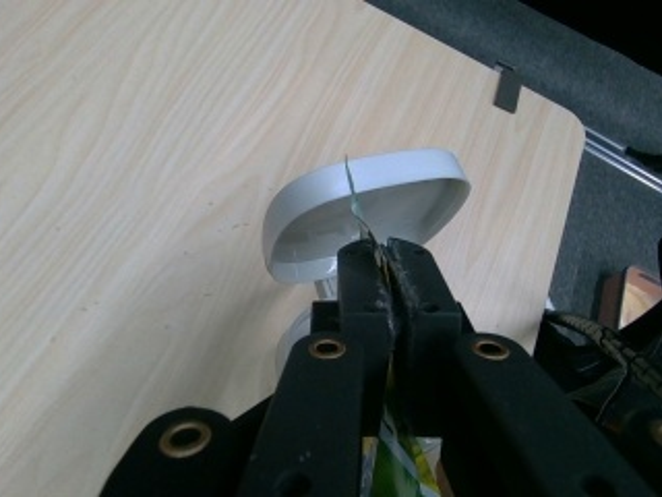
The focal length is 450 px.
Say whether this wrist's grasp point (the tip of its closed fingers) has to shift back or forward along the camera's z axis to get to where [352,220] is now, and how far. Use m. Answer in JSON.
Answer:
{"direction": "forward", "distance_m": 0.057}

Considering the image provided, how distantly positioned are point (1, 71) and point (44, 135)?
0.061m

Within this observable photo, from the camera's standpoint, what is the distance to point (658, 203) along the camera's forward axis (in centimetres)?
126.5

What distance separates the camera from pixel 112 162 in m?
0.311

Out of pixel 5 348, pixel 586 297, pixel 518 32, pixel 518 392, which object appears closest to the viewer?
pixel 518 392

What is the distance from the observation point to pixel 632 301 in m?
1.046

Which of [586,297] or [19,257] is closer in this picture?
[19,257]

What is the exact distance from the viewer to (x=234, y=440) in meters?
0.057

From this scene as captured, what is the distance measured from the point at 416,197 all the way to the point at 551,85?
4.676ft

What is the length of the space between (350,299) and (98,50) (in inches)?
13.70

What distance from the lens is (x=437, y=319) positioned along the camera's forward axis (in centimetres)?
7.8

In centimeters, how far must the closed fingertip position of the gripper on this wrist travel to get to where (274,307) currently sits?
19.3

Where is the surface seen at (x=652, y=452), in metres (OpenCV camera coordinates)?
(0.039, 0.024, 0.053)

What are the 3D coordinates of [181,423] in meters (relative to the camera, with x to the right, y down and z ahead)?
(-0.019, 0.023, 0.058)

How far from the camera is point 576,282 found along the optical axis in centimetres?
112.4

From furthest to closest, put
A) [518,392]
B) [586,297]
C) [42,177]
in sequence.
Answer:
1. [586,297]
2. [42,177]
3. [518,392]

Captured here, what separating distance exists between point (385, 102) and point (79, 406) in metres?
0.309

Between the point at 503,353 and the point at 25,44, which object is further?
the point at 25,44

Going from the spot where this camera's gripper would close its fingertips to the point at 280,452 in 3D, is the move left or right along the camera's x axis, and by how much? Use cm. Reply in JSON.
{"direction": "left", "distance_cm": 1.8}

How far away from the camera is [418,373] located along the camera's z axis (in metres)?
0.080

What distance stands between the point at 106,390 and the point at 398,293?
234mm

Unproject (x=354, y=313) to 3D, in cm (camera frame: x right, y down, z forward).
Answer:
(0.4, 1.2, 8.2)

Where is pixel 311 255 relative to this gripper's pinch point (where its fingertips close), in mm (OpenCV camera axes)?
(-20, -5, 73)

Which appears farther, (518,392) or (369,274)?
(369,274)

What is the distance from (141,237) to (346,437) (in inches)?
10.86

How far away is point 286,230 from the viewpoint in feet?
0.477

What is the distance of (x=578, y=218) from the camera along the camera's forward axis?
3.914ft
